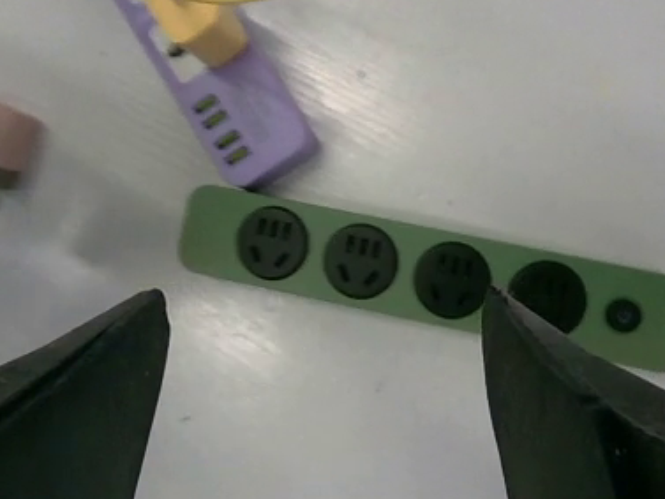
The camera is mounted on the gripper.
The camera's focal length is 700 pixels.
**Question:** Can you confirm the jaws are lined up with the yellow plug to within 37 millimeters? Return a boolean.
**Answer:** false

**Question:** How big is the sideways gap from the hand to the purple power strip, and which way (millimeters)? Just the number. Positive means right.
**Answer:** -47

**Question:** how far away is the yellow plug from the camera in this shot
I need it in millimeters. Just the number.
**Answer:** 306

